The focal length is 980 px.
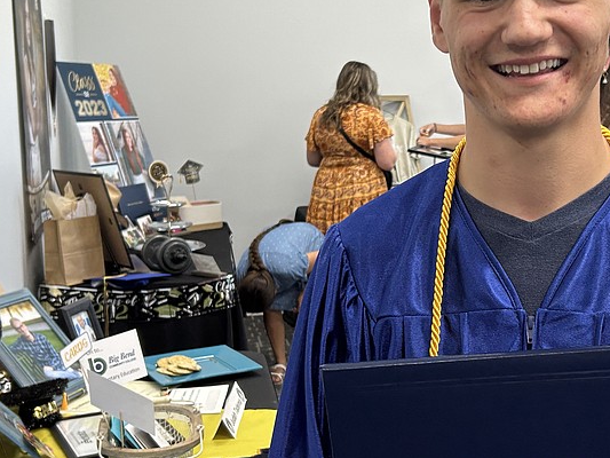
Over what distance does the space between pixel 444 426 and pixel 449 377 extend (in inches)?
1.9

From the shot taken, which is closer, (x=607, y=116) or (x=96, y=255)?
(x=607, y=116)

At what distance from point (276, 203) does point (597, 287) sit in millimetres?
6138

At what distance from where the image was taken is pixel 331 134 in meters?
5.66

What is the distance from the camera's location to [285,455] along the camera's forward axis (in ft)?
3.54

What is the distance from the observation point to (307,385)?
1.07 m

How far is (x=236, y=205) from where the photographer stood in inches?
278

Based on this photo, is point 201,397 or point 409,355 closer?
point 409,355

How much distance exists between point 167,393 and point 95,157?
2540 millimetres

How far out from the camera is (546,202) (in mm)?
999

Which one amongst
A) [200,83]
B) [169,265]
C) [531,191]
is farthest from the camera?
[200,83]

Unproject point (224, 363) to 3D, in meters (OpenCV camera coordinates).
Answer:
(-0.22, 0.38, 2.84)

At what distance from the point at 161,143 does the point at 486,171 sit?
6.07 metres

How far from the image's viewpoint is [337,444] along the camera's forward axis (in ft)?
2.96

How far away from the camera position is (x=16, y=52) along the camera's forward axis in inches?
155

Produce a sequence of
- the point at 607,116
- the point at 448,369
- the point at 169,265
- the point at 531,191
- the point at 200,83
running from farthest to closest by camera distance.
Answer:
the point at 200,83, the point at 169,265, the point at 607,116, the point at 531,191, the point at 448,369

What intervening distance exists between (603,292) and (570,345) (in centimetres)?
6

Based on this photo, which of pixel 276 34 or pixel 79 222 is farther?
pixel 276 34

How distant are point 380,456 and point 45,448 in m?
1.44

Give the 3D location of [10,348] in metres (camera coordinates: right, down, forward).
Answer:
(-0.69, 0.29, 2.45)

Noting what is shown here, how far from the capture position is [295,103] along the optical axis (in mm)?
6979

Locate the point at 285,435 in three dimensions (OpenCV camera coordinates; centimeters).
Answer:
(-2, 23, 108)

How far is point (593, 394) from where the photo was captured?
0.81 metres
